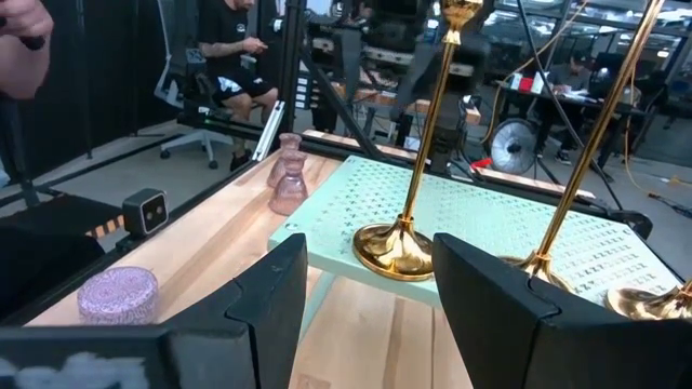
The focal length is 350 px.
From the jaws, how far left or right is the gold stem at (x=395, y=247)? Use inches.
Right: 1 in
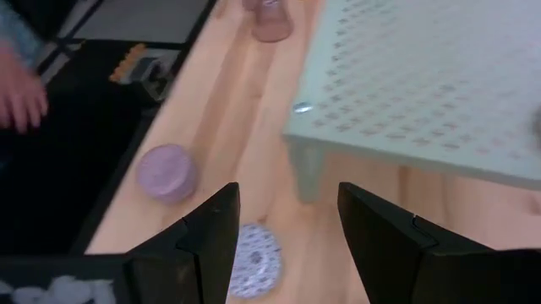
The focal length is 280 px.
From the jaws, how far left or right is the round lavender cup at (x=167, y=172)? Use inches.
Left: 5 in
